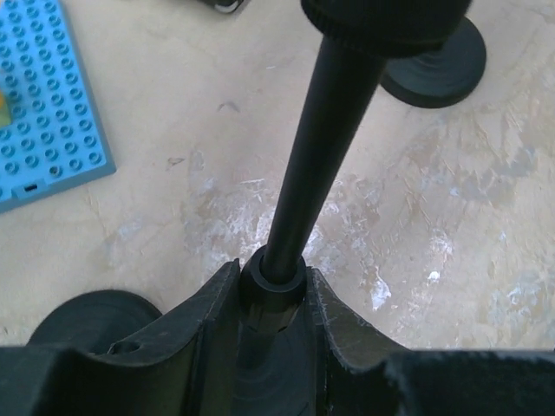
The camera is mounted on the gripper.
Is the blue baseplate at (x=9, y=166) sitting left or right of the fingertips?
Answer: Going by the photo, left.
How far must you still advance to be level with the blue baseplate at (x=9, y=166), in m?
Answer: I'd say 0.15 m.
